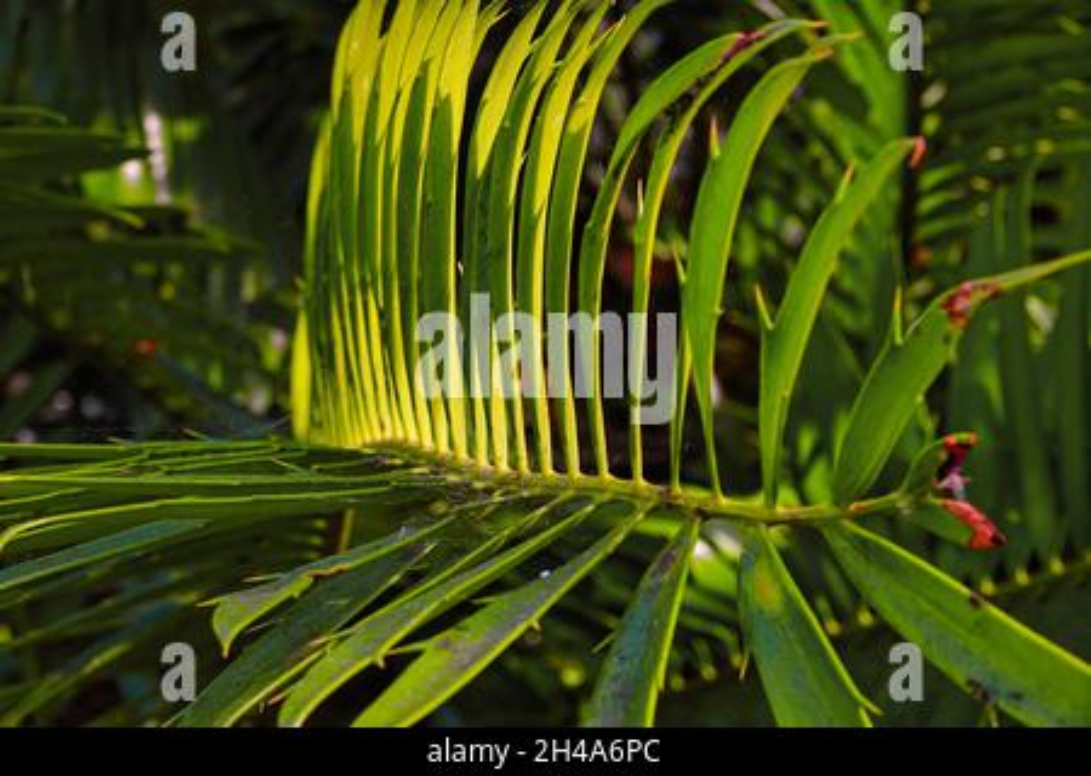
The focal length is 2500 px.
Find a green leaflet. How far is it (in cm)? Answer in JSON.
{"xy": [617, 180], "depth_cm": 82.8}
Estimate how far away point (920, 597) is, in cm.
71.0
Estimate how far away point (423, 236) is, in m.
0.949
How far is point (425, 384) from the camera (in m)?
0.951
